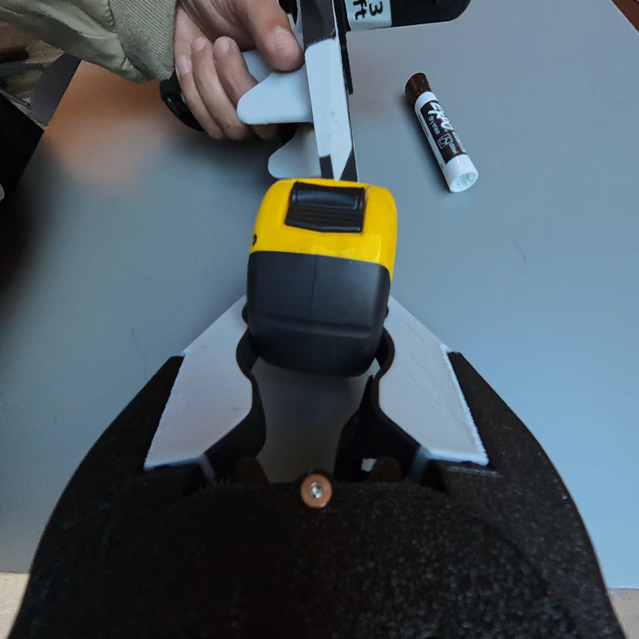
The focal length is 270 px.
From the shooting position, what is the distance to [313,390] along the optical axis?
0.157m

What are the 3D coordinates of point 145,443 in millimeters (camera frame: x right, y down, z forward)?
(-41, 29, 64)

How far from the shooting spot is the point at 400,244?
187mm

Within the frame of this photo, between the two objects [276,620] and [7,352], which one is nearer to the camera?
[276,620]

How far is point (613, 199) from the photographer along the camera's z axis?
0.181 meters

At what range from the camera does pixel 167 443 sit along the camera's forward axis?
0.064 m

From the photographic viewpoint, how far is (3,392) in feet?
0.582

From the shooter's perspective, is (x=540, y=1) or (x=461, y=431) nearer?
(x=461, y=431)

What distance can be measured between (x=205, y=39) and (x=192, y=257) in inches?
5.34

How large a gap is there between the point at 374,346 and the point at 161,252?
0.629 feet

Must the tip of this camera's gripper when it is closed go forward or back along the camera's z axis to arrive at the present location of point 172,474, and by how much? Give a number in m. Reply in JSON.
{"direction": "back", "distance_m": 0.094}

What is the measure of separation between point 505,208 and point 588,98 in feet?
0.445

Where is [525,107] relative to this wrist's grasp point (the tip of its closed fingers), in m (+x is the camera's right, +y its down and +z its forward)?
(0.171, -0.160, 0.068)

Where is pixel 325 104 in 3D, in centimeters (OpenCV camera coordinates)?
(0.3, -9.9, 12.3)

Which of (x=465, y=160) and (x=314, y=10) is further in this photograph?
(x=465, y=160)

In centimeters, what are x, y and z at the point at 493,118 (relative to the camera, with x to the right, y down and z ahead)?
(14.3, -16.5, 22.1)

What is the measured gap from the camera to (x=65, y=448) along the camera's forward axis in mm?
160

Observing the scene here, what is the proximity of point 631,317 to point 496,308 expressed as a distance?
71 mm

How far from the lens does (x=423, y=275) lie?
17.6cm

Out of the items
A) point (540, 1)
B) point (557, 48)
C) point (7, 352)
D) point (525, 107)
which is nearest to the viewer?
point (7, 352)

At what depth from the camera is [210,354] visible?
9.0 centimetres

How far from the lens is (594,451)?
0.131 meters

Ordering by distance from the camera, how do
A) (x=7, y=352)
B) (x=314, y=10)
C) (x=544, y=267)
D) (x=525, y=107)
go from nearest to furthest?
(x=314, y=10) → (x=544, y=267) → (x=7, y=352) → (x=525, y=107)

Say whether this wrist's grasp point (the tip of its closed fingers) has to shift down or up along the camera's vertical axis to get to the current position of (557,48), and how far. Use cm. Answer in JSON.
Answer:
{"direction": "up", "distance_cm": 23.0}

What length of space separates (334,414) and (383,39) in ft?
1.216

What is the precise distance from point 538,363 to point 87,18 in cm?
34.6

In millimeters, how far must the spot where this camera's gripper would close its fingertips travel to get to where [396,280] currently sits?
58
